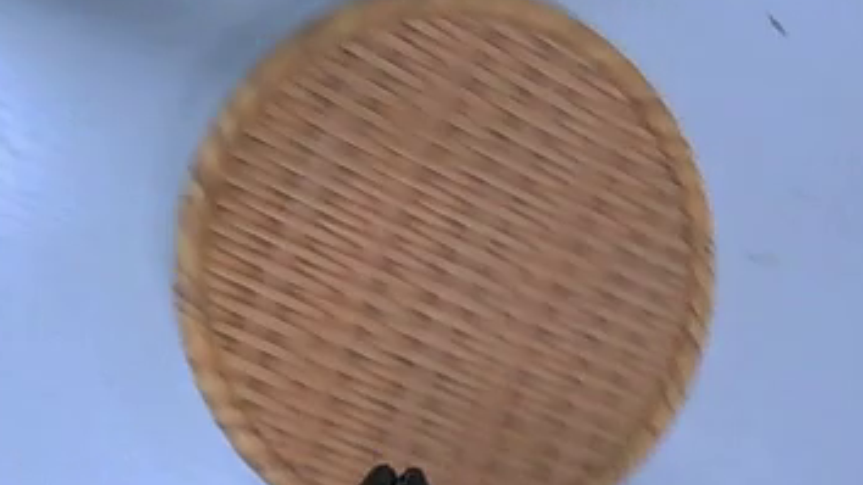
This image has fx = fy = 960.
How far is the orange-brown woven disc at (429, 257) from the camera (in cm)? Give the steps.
Physical span ≈ 17.6 cm
Endpoints: (183, 208), (709, 314)
Apparent span = √((709 - 183)² + (314 - 208)²) = 537 px
Distance from the camera = focal length × physical span / apparent span = 960 × 17.6 / 537 = 31.5 cm
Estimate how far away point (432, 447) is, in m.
0.310
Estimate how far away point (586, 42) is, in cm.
30.5
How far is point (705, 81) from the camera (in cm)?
34.3
